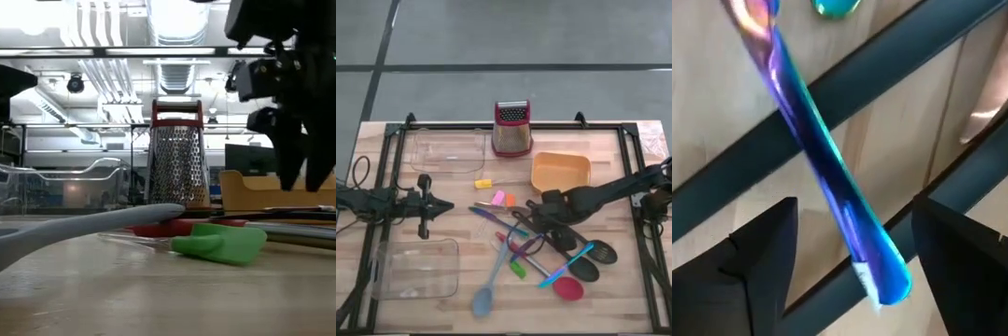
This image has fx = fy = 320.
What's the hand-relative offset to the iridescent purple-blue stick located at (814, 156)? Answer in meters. left by 0.018, up by 0.010, forward by 0.031
